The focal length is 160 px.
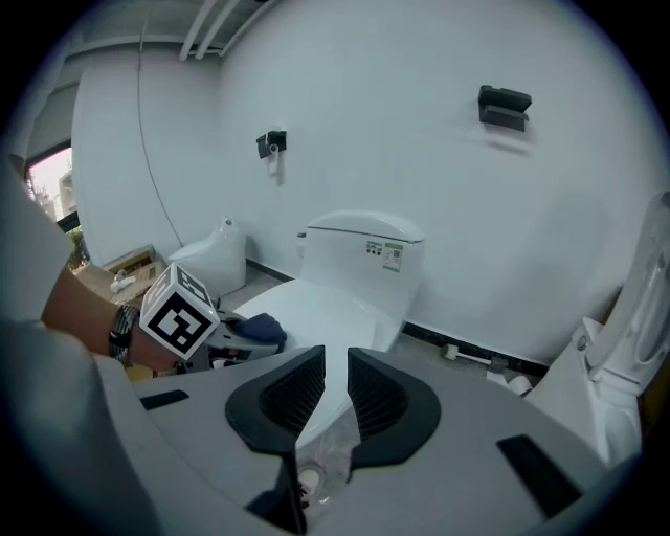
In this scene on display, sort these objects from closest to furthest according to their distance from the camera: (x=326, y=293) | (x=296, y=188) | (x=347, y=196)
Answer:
(x=326, y=293) < (x=347, y=196) < (x=296, y=188)

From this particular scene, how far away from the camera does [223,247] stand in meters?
1.002

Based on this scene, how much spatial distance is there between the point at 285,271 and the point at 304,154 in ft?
2.851

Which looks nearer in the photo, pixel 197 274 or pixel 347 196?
pixel 347 196

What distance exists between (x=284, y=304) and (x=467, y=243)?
26.59 inches

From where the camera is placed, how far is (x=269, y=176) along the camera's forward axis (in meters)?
0.928

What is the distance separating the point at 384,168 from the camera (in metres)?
0.566

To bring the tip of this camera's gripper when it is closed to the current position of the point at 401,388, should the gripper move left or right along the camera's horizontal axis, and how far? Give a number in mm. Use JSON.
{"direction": "right", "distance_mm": 34}

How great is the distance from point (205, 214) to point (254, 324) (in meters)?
1.712

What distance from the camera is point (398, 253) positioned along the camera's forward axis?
1.251 feet

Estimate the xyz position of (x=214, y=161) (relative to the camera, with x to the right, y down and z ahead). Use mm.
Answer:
(-1247, -1088, 1128)

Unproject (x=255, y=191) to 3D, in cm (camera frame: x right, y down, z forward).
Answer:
(-65.3, -62.5, 106.4)

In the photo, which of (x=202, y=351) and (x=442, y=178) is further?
(x=442, y=178)

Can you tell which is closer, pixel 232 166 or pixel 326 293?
pixel 326 293

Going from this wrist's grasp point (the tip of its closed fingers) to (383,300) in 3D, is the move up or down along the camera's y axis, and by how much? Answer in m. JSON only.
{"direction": "down", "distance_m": 0.031}

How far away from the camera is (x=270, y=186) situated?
0.960m

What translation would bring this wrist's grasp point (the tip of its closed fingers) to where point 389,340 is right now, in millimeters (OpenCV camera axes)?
(134, 124, 267)

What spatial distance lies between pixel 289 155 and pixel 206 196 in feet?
3.628

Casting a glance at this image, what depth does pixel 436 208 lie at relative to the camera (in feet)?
1.729

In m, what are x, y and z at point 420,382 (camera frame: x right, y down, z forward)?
(0.037, 0.051, 0.059)

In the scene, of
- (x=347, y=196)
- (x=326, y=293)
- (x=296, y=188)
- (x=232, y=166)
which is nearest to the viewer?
(x=326, y=293)

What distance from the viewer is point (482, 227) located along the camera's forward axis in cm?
45.3

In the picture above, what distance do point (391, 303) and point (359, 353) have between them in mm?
353

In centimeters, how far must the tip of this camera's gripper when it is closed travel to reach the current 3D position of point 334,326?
23.8

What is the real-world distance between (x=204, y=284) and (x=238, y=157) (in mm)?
1077

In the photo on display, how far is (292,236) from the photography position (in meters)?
1.038

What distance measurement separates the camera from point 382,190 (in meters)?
0.611
